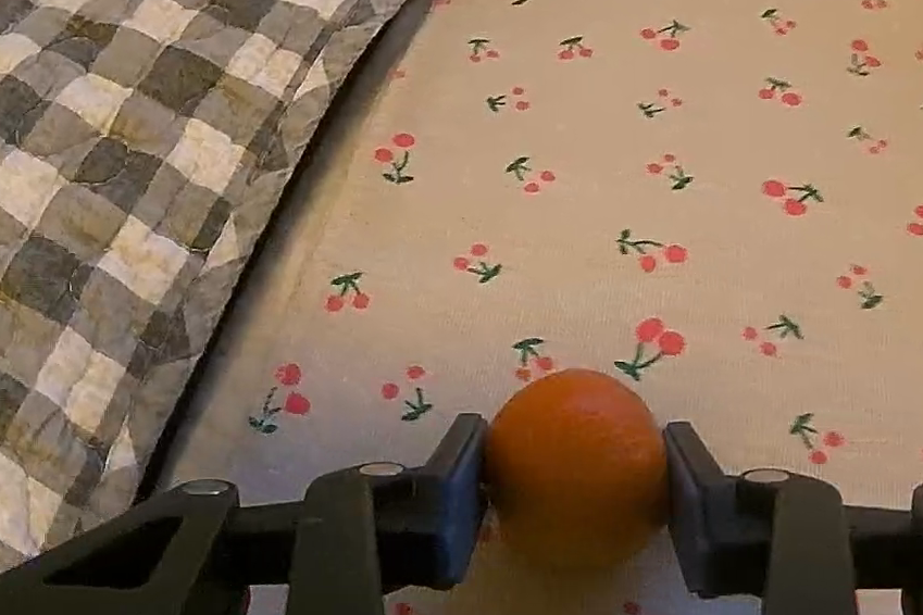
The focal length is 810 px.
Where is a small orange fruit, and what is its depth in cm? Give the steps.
Pixel: (576, 465)
Endpoints: (568, 370), (584, 569)
Span in the image = √((584 - 568)² + (569 - 370)²) = 200 px
Real span ≈ 3.5 cm
Depth = focal length × real span / span in the image = 810 × 3.5 / 200 = 14.2 cm
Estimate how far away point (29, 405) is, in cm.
13.2
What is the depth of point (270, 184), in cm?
18.1
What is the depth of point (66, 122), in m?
0.161
